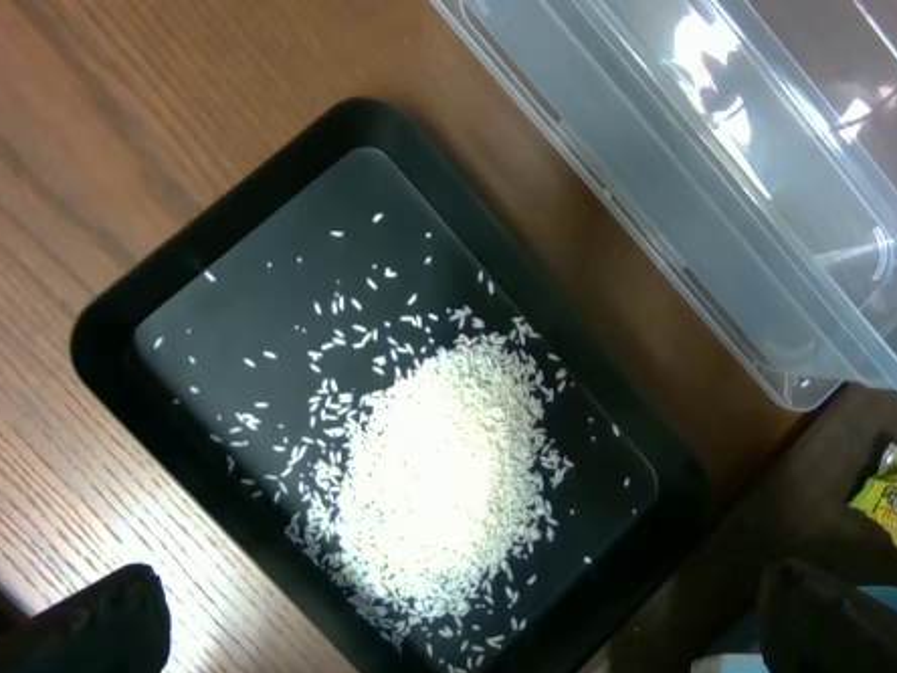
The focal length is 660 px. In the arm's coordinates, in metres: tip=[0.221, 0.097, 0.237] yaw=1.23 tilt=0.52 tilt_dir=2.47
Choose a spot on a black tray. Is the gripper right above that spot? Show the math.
Black tray: pixel (213, 304)
Where the gripper would land: (369, 445)
Offset right in the picture ≈ -0.078 m
Offset up in the picture ≈ 0.071 m
Picture right, in the arm's axes = (cos(yaw), sin(yaw)) = (cos(1.23), sin(1.23)) = (0.334, 0.942)
Picture up, in the arm's axes = (-sin(yaw), cos(yaw)) = (-0.942, 0.334)
Move = offset right × picture right + offset up × picture up = -0.078 × (0.334, 0.942) + 0.071 × (-0.942, 0.334) = (-0.093, -0.050) m
Goal = tip + move = (0.221, 0.097) + (-0.093, -0.050) = (0.128, 0.047) m
Length of the move = √((-0.093)² + (-0.050)²) = 0.106 m
Lined up (within 0.02 m)? 0.106 ≥ 0.02, so no
